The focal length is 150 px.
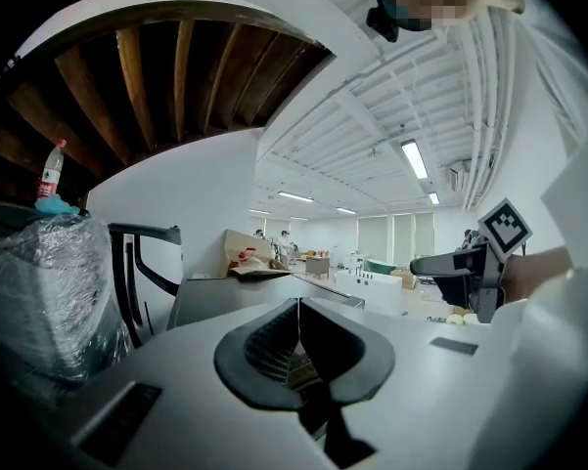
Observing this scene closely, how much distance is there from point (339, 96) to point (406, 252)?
533.3 cm

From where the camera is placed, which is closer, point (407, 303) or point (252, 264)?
point (252, 264)

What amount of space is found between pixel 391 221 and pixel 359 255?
1.786 meters

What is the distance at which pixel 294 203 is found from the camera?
183.04 inches

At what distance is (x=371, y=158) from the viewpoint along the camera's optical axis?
2.297 m

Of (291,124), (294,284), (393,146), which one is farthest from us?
(393,146)

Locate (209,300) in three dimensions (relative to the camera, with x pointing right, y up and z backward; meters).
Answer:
(-0.277, -0.220, -0.434)

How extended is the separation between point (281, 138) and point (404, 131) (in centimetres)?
167.3

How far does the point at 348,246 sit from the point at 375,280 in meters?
2.807

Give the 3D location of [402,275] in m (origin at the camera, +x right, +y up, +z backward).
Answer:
(3.228, -1.228, -3.783)

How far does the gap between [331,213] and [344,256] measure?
1.818 meters

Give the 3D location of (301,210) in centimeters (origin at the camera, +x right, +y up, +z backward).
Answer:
(26.9, 84.9, -506.0)

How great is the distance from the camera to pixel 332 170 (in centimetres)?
296.3

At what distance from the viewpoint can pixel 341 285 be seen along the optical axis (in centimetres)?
351.5

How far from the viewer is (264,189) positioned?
155.66 inches

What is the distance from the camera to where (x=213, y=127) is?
125.7 cm

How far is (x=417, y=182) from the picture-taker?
8.104 ft

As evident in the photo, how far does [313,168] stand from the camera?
9.661ft

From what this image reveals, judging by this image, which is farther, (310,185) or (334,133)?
(310,185)

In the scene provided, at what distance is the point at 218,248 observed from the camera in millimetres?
1479

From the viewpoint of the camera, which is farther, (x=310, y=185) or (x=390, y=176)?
(x=310, y=185)

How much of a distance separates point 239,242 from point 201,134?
4.033 feet

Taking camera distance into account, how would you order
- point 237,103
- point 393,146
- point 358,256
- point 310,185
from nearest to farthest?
point 237,103
point 393,146
point 310,185
point 358,256
